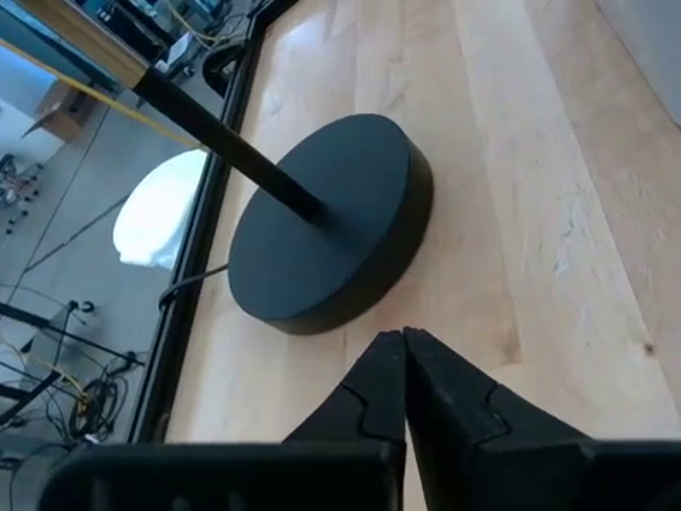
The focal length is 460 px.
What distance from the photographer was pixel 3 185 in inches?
206.20

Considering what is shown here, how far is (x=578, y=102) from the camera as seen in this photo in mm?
233

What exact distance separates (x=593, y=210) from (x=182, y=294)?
30.6 centimetres

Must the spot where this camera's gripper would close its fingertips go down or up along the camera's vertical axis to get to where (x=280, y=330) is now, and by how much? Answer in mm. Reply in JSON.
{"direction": "down", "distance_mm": 26}

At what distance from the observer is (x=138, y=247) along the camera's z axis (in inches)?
48.11

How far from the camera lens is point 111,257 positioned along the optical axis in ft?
10.094

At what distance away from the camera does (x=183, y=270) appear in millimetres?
391

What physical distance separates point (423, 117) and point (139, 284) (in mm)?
2576

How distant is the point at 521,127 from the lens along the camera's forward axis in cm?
25.0

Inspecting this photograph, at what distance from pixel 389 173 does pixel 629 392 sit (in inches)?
6.18

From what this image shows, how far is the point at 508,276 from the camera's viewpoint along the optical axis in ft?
0.692

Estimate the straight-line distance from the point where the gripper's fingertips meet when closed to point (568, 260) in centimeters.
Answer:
12.3

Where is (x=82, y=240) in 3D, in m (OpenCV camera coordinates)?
(-2.037, -0.117, 3.687)

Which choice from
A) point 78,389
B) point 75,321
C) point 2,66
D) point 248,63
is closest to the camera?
point 248,63

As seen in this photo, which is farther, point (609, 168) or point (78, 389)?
point (78, 389)

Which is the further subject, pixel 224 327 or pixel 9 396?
pixel 9 396

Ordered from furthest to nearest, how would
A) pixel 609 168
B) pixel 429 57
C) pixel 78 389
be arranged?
pixel 78 389 > pixel 429 57 > pixel 609 168

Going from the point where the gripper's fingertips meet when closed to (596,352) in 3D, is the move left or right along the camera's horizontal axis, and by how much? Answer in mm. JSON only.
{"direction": "right", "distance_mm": 84}

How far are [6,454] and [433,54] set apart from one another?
2654 mm

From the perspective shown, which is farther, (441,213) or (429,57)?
(429,57)

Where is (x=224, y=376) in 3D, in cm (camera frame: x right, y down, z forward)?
(-7.8, 8.2, 31.2)

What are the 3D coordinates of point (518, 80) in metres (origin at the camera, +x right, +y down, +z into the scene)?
(0.105, -0.103, 0.268)

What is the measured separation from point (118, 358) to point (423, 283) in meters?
2.472

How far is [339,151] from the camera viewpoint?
0.302m

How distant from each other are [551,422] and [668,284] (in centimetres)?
14.0

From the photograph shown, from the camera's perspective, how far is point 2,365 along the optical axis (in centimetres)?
288.6

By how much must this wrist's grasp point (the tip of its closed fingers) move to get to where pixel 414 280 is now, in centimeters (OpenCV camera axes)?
(2.6, -0.7, 13.6)
